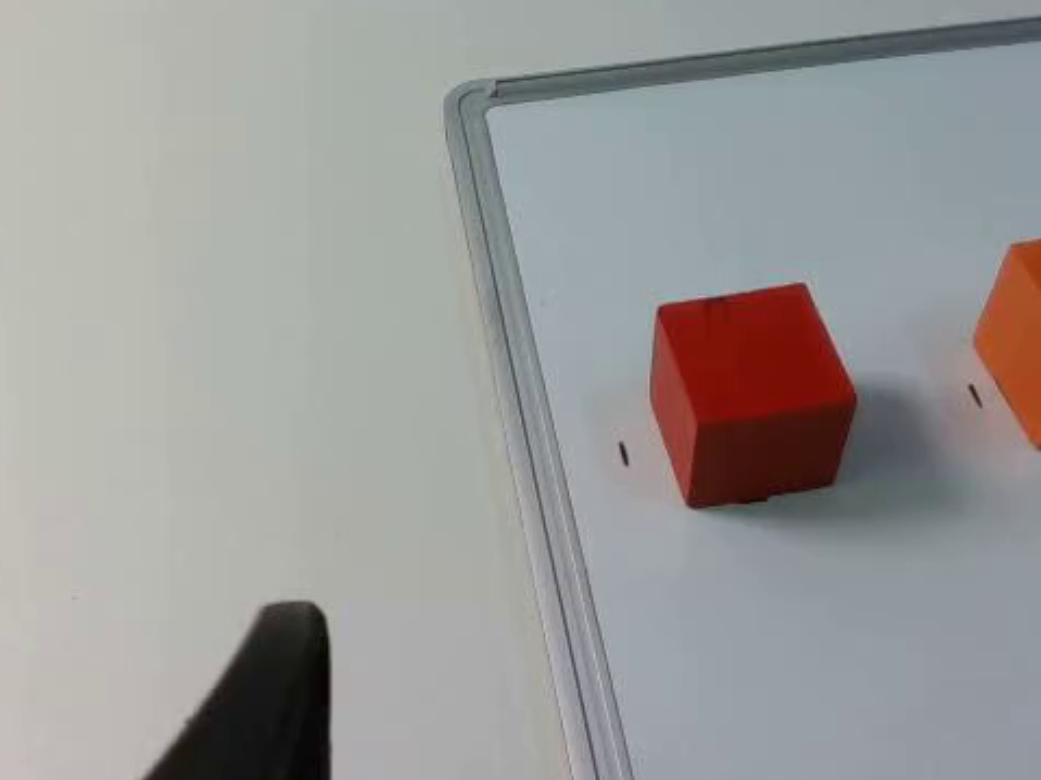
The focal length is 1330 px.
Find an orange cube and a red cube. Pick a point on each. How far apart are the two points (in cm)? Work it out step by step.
Orange cube: pixel (1037, 337), depth ~ 44.2 cm
Red cube: pixel (753, 394), depth ~ 41.0 cm
Offset across the image ~ 10.3 cm
Depth offset = 44.2 - 41.0 = 3.2 cm
Straight-line distance = sqrt(offset across the image**2 + depth offset**2) = sqrt(10.3**2 + 3.2**2) = 10.8 cm
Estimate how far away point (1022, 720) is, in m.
0.394
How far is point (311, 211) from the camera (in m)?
0.559
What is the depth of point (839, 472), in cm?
45.3
